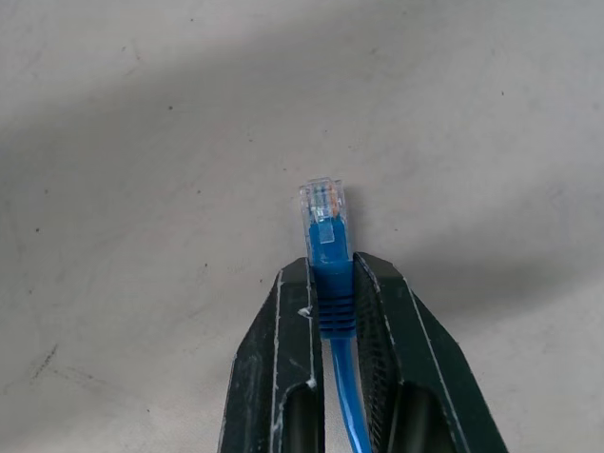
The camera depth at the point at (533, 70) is 4in.
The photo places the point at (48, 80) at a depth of 4in.
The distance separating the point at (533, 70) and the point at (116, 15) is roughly 5in.
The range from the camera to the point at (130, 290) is 4in.
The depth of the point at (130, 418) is 4in.
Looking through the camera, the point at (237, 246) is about 4in away.
